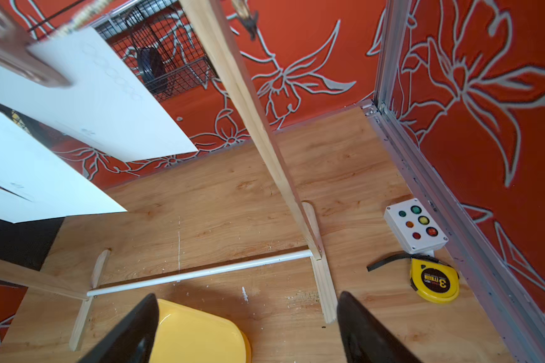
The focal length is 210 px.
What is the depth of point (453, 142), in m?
0.398
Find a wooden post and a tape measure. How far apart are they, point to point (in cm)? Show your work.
Wooden post: pixel (206, 16), depth ≈ 9.3 cm
Tape measure: pixel (434, 278), depth ≈ 34.0 cm
Gap in the image plane ≈ 38.2 cm
Depth gap = 34.0 - 9.3 = 24.7 cm
Distance = sqrt(gap in the image plane^2 + depth gap^2) = sqrt(38.2^2 + 24.7^2) = 45.5 cm
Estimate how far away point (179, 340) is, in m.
0.432
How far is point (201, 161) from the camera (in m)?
0.712
